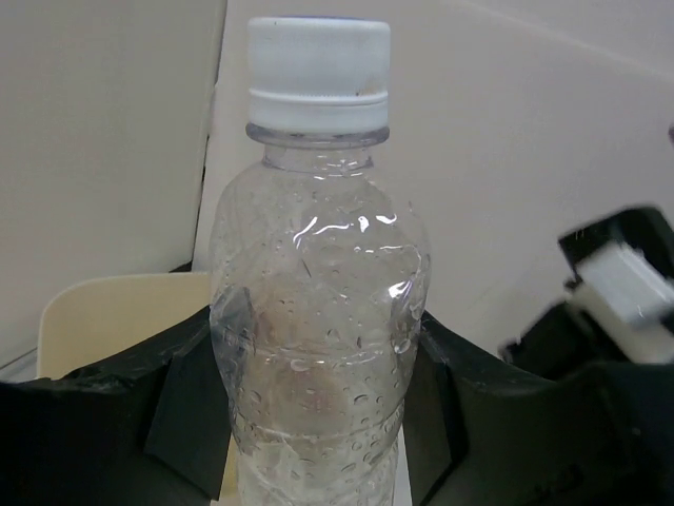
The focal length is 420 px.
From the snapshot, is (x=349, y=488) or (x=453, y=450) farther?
(x=349, y=488)

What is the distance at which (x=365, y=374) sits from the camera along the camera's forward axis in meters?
0.096

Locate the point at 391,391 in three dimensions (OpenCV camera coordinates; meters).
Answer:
(0.013, 0.033, 0.103)

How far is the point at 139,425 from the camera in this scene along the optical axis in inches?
2.76

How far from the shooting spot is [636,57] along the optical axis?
15.62 inches

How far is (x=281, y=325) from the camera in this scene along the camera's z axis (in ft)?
0.297

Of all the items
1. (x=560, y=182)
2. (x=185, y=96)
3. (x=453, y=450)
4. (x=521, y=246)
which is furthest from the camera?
(x=185, y=96)

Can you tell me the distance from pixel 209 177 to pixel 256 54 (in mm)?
661

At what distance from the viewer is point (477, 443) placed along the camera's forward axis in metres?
0.060

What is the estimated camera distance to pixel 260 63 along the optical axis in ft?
0.264

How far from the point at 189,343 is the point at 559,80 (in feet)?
1.563

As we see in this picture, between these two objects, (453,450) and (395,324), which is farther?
(395,324)

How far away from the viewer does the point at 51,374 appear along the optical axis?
28.1 centimetres

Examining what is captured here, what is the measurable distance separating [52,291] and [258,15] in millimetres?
462

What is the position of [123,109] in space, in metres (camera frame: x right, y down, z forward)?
(-0.262, -0.181, 0.503)

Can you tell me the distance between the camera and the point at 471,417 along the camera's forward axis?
0.204 ft

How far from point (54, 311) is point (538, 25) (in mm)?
516

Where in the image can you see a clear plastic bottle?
(317, 307)
